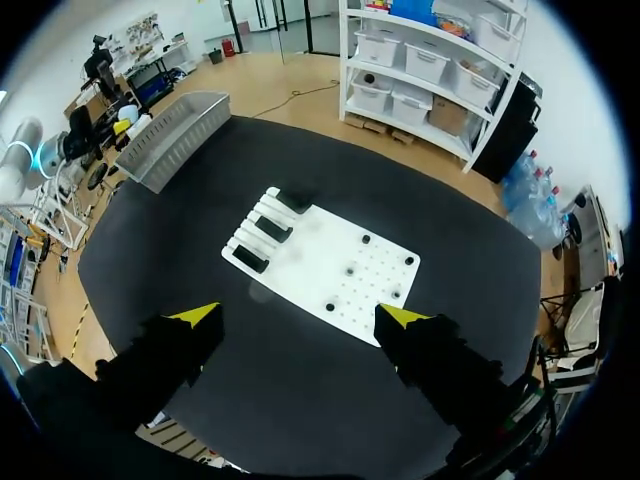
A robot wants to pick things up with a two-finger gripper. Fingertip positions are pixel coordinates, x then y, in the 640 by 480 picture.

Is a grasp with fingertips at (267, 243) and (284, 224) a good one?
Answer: Yes

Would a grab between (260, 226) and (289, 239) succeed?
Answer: No

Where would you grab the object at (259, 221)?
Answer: [[268, 243], [282, 223]]

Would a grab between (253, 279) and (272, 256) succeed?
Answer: Yes

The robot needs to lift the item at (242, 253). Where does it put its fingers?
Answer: [[247, 274], [262, 252]]

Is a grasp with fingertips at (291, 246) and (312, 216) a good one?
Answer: No

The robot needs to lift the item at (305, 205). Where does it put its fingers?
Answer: [[279, 219], [308, 195]]

